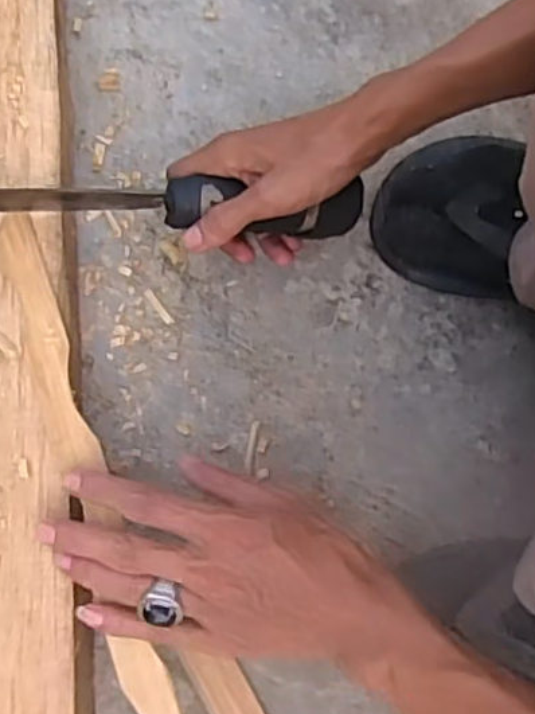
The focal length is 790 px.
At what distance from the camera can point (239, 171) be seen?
0.47 m

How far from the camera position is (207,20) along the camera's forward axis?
1.838ft

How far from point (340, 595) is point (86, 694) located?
0.544 ft

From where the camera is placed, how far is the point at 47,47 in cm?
49.8

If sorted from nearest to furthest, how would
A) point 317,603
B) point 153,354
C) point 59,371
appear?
point 317,603 < point 59,371 < point 153,354

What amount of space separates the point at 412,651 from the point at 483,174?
287 mm

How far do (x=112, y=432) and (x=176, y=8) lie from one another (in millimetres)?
313

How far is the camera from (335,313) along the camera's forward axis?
54.5 centimetres

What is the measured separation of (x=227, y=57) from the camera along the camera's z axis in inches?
22.04

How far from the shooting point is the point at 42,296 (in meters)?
0.48

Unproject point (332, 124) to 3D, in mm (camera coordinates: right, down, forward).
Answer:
(37, -136, 450)

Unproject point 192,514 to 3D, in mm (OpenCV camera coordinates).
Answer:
(-41, 81, 434)

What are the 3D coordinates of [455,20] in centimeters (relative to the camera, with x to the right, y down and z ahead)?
(13.9, -25.2, 57.7)

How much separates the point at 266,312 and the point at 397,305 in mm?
88

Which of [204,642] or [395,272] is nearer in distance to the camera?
[204,642]

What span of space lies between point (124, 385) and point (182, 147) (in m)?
0.17

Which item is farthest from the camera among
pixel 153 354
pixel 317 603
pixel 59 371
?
pixel 153 354

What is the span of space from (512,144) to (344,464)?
241 millimetres

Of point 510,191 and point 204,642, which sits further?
point 510,191

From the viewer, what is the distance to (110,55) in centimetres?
55.2

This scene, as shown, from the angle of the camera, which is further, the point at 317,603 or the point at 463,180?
the point at 463,180

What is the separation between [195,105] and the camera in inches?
21.76

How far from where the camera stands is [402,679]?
0.41 m
